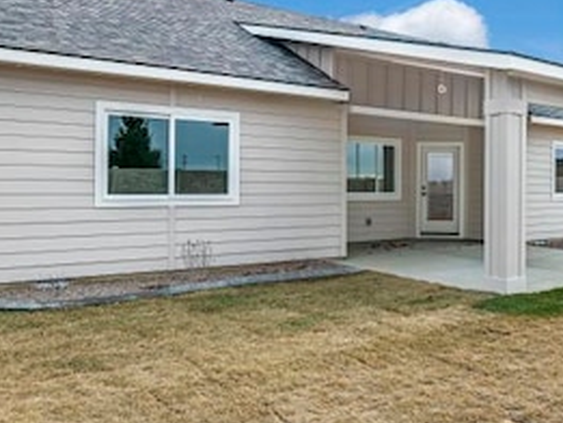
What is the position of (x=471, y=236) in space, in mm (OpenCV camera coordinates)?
(4113, 544, 12953)

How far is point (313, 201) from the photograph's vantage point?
9.87 meters

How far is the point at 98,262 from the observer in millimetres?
8645

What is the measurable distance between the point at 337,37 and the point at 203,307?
14.5ft

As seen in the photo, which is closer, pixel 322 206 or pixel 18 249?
pixel 18 249

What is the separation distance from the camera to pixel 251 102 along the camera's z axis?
30.6 ft

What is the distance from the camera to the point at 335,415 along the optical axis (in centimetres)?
375

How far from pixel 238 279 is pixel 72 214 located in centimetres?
214

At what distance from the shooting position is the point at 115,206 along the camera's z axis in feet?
28.5

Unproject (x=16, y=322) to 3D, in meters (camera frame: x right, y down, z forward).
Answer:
(-2.36, 1.03, 6.59)

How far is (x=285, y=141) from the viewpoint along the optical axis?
9.64 metres

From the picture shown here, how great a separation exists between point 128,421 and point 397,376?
1.73m

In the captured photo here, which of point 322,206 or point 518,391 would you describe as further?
point 322,206

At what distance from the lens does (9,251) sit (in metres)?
8.22

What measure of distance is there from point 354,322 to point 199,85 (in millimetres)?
4355

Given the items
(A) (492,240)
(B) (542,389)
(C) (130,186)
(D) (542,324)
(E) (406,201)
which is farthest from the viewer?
(E) (406,201)

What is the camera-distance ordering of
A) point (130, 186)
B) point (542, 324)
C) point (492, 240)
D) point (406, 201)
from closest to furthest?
point (542, 324) → point (492, 240) → point (130, 186) → point (406, 201)

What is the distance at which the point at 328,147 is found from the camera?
993cm

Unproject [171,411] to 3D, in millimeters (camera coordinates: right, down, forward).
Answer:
(-611, 1196, 4029)

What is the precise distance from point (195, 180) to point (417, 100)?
4127 millimetres

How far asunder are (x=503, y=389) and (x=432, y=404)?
574 millimetres

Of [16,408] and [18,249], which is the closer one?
[16,408]

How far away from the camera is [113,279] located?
851cm
